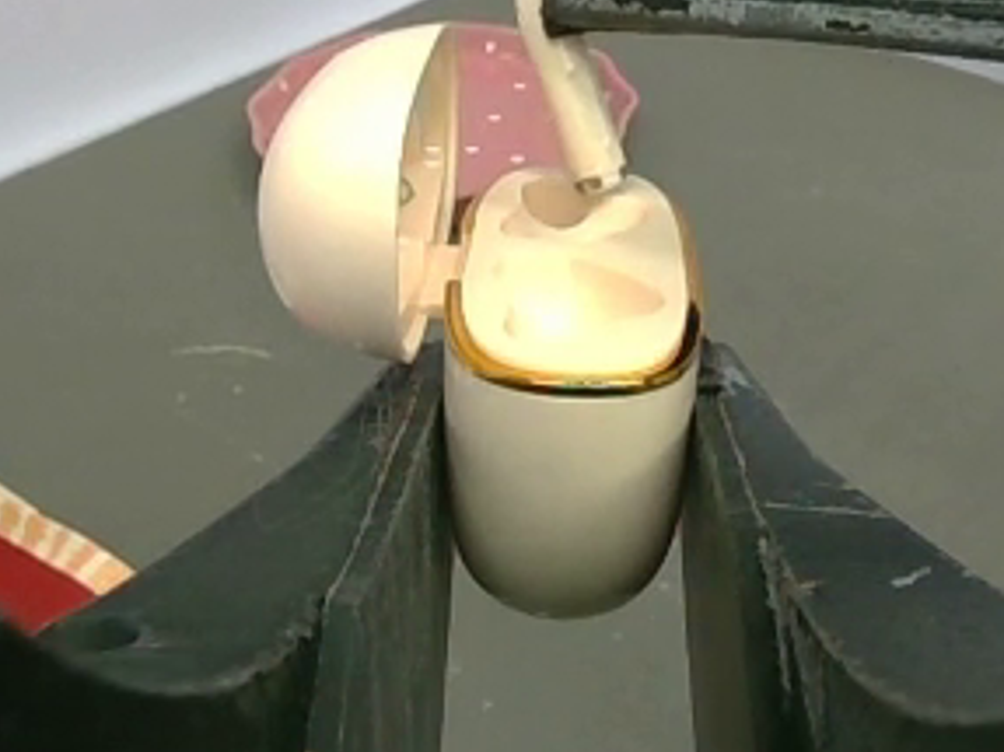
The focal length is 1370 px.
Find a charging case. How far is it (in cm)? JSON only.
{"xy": [561, 292], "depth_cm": 12.2}
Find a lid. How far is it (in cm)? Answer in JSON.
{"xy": [358, 166], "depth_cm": 11.4}
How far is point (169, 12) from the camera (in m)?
0.770
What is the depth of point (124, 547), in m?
0.464
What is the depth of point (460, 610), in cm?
44.0
